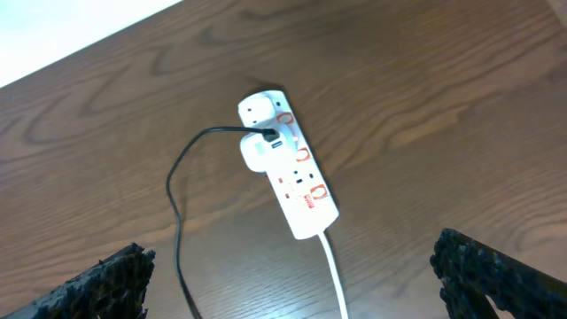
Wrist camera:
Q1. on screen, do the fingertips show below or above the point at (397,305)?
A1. above

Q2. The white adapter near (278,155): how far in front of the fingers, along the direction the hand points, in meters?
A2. 0.257

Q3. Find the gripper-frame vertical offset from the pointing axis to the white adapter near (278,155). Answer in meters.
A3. 0.075 down

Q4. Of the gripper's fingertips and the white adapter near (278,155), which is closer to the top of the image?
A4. the white adapter near (278,155)

